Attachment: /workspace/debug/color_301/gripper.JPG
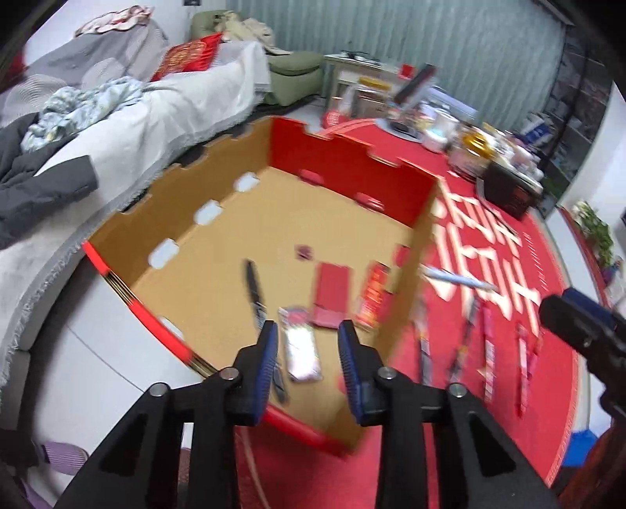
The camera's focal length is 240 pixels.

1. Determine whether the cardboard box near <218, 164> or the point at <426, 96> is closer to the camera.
The cardboard box near <218, 164>.
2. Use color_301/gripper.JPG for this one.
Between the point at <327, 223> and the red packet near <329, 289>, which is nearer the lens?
The red packet near <329, 289>.
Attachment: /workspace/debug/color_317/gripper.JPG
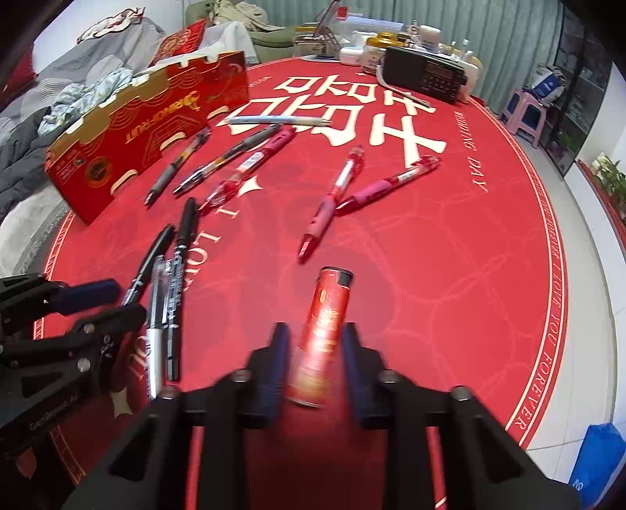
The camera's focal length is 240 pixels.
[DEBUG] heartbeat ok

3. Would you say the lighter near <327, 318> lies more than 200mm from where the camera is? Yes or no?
No.
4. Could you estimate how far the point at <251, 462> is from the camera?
91mm.
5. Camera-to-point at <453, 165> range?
215mm.
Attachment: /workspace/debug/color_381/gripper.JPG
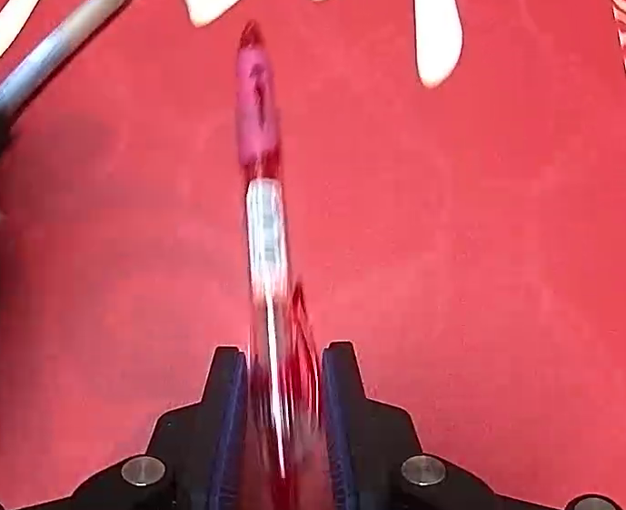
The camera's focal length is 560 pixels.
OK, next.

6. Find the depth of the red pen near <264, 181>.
148mm.
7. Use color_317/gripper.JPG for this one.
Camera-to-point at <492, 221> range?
175mm.
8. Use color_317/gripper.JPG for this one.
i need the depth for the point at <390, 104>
297mm.
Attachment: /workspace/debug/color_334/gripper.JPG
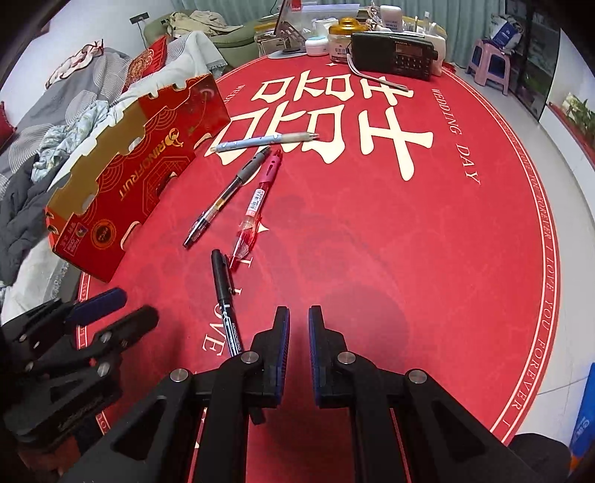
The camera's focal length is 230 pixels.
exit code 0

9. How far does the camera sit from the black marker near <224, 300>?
162mm.
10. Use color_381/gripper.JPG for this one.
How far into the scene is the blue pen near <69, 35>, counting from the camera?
168mm.
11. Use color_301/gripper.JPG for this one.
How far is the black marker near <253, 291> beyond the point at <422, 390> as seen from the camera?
159mm.
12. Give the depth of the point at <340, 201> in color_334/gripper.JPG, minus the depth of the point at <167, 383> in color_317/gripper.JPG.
84mm.
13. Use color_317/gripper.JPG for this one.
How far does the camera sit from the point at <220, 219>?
171mm.
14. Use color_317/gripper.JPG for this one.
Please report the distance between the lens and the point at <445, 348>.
122mm.
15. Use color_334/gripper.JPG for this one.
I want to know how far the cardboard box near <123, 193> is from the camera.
191mm.
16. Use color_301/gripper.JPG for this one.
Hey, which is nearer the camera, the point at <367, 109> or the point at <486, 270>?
The point at <486, 270>.
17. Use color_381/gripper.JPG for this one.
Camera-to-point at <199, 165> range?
153mm.
